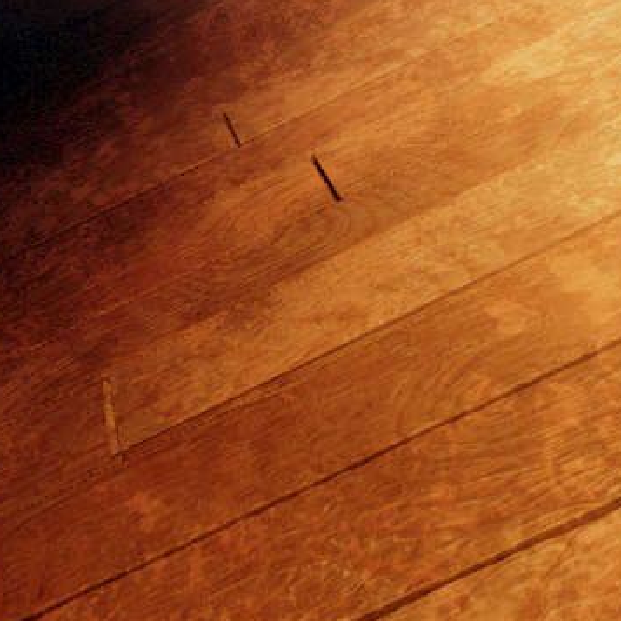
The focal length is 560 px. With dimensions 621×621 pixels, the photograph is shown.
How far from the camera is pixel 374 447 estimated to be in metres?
1.14

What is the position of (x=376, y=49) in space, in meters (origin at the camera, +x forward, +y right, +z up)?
(1.99, 0.24, 0.96)

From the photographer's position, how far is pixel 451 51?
1.85 metres

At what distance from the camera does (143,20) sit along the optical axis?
2.84 m

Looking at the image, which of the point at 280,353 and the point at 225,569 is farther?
the point at 280,353

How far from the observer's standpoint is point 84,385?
4.76 feet

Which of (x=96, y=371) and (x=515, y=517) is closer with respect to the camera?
(x=515, y=517)

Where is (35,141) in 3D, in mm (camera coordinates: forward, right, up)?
(2367, -1227, 753)

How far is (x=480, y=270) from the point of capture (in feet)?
4.21

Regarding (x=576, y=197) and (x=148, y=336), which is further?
(x=148, y=336)

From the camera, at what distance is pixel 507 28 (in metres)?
1.83

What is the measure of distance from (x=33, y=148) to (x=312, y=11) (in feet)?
4.43

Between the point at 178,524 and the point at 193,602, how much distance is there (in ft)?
0.50

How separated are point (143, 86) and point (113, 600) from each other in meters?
2.05

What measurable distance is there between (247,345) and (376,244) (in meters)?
0.41

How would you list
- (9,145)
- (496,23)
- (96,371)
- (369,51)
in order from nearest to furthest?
(96,371) < (496,23) < (369,51) < (9,145)

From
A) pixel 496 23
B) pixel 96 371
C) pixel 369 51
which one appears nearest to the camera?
pixel 96 371

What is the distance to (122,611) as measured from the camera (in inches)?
42.9

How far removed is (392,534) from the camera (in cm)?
103

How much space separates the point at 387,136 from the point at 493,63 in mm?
429

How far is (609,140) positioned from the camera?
4.57 feet

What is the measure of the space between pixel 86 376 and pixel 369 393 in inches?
30.2

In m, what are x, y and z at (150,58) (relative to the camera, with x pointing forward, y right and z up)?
(2.53, -0.76, 1.20)
